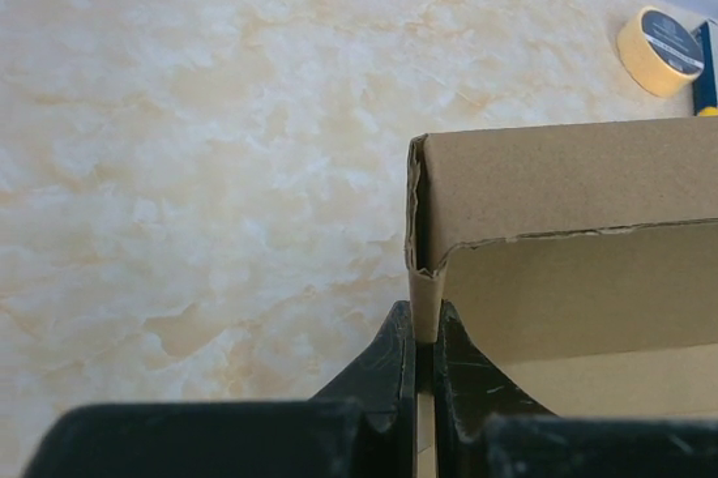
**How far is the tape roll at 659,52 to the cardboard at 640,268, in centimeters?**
52

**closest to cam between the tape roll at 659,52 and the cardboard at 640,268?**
cardboard

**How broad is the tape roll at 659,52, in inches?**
4

